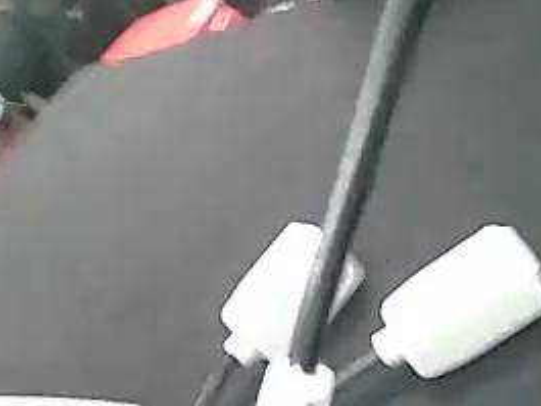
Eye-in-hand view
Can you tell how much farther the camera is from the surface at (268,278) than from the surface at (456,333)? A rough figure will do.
About 2in.
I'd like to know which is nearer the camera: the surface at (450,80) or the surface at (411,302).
The surface at (411,302).
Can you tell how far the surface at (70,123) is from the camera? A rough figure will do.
About 27in.
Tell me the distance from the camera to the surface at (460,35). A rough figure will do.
About 17in.
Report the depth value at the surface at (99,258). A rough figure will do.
About 20in.
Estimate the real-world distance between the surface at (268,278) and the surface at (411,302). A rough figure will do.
About 3in.
